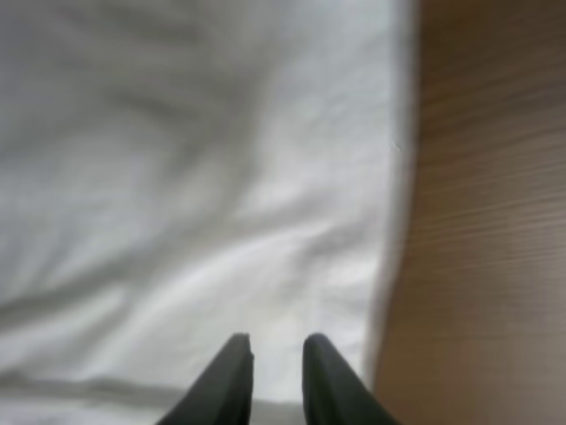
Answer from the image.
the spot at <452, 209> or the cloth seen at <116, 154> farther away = cloth seen at <116, 154>
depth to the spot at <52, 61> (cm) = 14
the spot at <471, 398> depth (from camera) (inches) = 6
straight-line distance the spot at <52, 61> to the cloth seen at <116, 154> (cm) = 4
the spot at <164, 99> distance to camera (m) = 0.13
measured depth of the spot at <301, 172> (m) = 0.13
